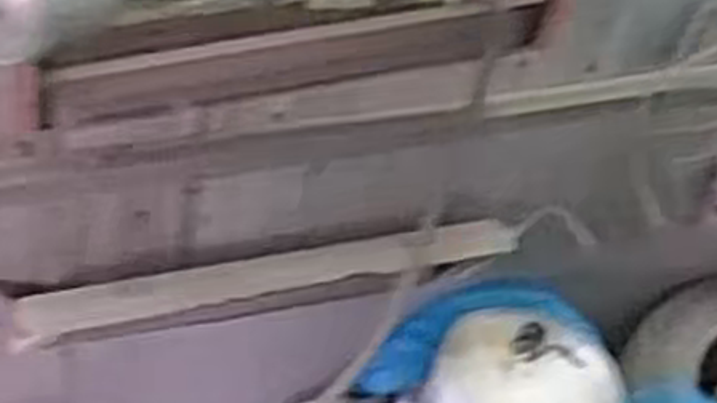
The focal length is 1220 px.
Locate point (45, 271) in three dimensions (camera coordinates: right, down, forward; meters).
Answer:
(-0.346, 0.077, 1.324)

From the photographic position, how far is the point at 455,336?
1.706 m

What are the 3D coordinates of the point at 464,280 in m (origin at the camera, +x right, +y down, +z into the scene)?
(0.144, 0.110, 1.717)

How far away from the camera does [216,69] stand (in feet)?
4.042

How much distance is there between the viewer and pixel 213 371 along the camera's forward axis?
1.562m

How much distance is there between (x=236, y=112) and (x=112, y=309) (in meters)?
0.256

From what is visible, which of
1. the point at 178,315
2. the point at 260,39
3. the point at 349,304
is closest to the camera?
the point at 260,39

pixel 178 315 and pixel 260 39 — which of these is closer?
pixel 260 39

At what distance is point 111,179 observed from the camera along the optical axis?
50.29 inches

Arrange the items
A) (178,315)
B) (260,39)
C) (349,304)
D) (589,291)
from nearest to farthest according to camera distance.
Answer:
(260,39)
(178,315)
(349,304)
(589,291)

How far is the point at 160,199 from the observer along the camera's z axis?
52.86 inches

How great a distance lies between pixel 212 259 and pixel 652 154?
1.991ft

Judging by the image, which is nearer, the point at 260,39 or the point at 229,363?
the point at 260,39

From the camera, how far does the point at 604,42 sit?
1.507m

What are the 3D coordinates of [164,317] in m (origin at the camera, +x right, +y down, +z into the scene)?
(-0.223, 0.133, 1.389)

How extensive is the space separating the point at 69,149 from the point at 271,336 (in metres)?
0.428

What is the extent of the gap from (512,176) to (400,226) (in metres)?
0.189

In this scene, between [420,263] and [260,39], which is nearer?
[260,39]

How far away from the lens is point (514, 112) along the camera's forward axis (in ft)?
4.998

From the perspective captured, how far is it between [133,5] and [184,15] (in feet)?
0.207

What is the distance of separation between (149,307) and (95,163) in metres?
0.190

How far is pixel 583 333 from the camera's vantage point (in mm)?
1716

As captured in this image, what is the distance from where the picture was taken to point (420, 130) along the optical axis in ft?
4.799
